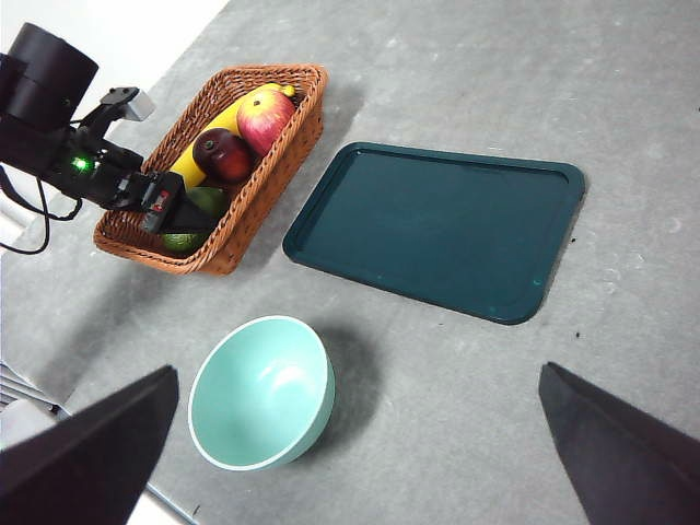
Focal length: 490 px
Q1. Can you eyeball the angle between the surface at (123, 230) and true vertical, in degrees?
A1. 19

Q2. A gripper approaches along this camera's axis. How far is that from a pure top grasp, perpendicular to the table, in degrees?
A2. 40

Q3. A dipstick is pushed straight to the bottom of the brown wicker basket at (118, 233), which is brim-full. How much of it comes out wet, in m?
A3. 0.050

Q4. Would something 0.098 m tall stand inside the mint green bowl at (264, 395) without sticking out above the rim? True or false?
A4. False

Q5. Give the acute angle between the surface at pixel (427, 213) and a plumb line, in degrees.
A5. 89

